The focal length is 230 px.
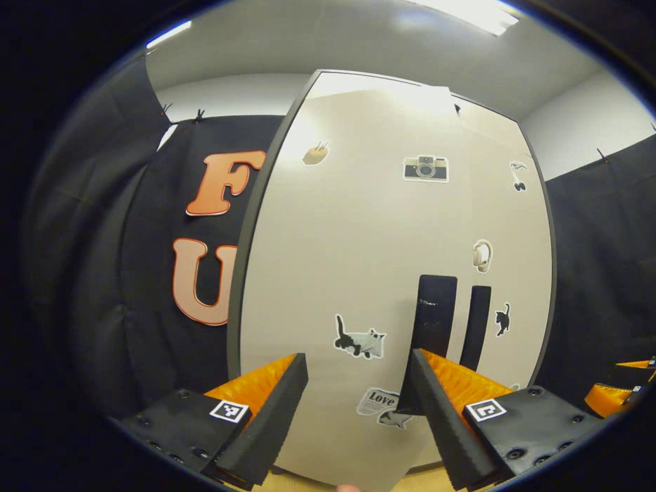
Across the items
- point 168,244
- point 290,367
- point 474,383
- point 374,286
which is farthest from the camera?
point 168,244

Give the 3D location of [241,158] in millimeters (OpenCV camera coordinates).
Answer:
(-368, -408, 827)

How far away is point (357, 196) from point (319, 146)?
0.360ft

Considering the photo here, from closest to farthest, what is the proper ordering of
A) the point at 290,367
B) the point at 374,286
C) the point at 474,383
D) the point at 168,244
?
the point at 474,383
the point at 290,367
the point at 374,286
the point at 168,244

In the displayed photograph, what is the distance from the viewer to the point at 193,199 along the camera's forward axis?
2.565 feet

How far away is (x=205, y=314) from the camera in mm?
705

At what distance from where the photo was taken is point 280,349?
235 millimetres

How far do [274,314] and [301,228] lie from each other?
11.9 cm

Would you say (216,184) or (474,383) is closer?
(474,383)

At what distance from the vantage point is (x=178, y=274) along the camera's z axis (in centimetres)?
72.2

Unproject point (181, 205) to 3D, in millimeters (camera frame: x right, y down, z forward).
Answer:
(-607, -187, 774)

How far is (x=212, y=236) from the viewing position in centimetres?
75.5

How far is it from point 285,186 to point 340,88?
27.9cm

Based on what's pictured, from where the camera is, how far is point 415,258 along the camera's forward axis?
239mm

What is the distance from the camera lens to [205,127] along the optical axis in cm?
87.0

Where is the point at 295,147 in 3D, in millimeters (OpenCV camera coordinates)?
(-51, -162, 297)

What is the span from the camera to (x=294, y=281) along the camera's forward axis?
25.3 cm

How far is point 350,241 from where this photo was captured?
0.837 feet

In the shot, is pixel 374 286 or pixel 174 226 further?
pixel 174 226

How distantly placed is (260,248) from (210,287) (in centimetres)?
59.2

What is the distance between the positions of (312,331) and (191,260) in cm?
70.2

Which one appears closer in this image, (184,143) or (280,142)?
(280,142)

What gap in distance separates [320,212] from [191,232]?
2.324 feet
